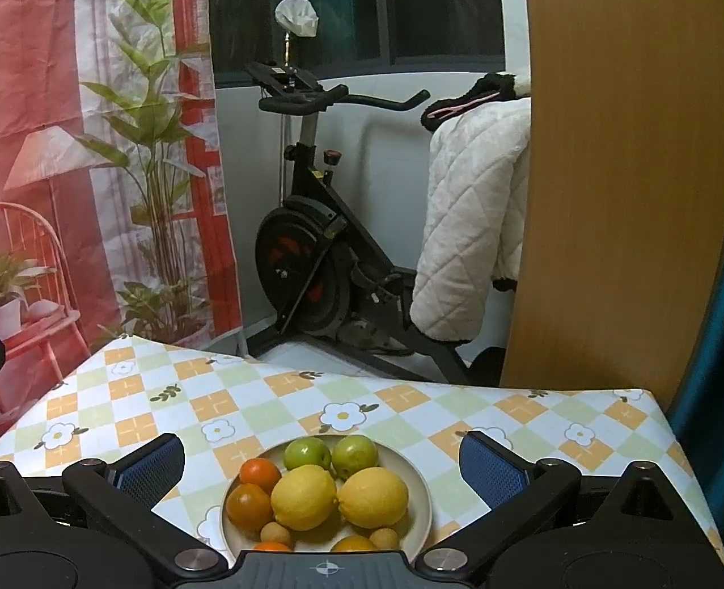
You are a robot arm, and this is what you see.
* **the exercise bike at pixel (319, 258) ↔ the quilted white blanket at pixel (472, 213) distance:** 26 in
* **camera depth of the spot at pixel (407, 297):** 46 in
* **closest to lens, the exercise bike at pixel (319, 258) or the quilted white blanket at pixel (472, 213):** the quilted white blanket
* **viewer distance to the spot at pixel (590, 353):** 23 in
